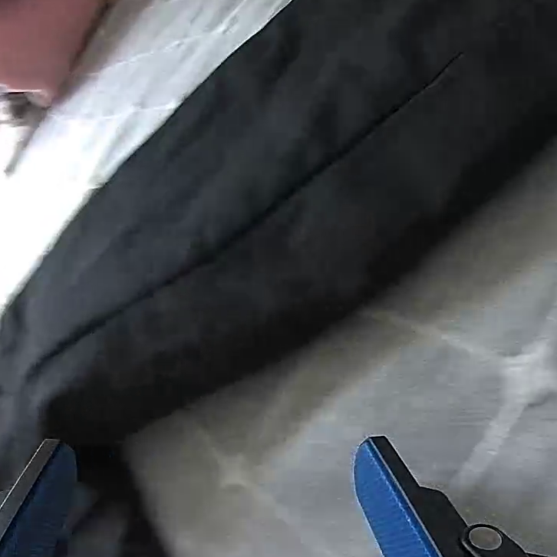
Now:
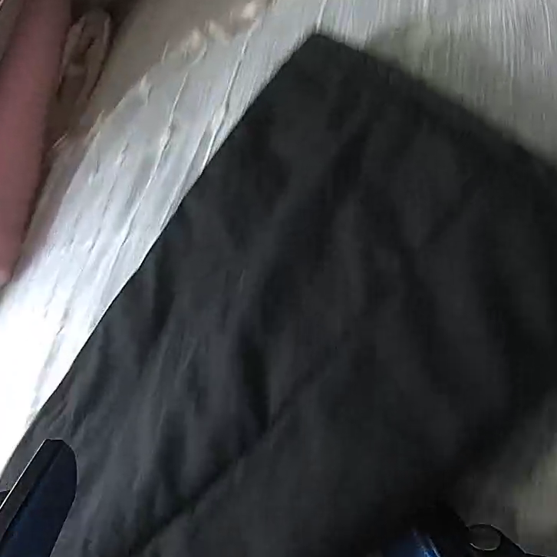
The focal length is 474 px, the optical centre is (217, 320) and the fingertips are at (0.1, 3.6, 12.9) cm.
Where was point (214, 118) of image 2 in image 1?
out of view
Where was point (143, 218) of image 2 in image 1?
[243, 17]
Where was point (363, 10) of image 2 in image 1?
out of view
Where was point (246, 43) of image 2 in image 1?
out of view
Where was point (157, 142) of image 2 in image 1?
out of view
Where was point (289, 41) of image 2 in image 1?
out of view
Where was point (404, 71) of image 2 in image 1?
out of view
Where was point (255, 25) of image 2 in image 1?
out of view
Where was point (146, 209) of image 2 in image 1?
[247, 10]
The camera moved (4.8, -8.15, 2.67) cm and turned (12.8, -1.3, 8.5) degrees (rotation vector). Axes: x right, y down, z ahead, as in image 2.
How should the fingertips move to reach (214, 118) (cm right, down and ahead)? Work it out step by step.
Same point in image 1: out of view, so can't triangulate
Depth ~ 26.5 cm
Right of the camera ~ -0.2 cm
Down from the camera ~ -12.1 cm
From the fingertips = (right, down, depth) - fingertips = (-0.2, -12.1, 26.5) - (0.1, 3.6, 12.9) = (-0.3, -15.7, 13.6) cm
Between the fingers? no
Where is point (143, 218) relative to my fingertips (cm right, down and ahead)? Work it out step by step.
Same point in image 1: (243, 17)
Lens distortion: significant, but it mostly cancels in the depth
Corrected for the turn = (243, 17) rotated by (-12.8, 1.3, -8.5) degrees = (217, 148)
Parallax in x = 217 - 143 = 74 px
Pixels from centre = 217 - 217 = 0 px
Depth = (focal length * move right - pixels from centre * move ahead) / parallax = (474 * 4.8 - 0 * 2.67) / 74 = (2275.2 - 0) / 74 = 2275.2 / 74 = 30.7 cm
Right of the camera ~ -4.9 cm
Down from the camera ~ -6.8 cm
From the fingertips = (right, down, depth) - fingertips = (-4.9, -6.8, 30.7) - (0.1, 3.6, 12.9) = (-5.0, -10.4, 17.8) cm
Between the fingers? no
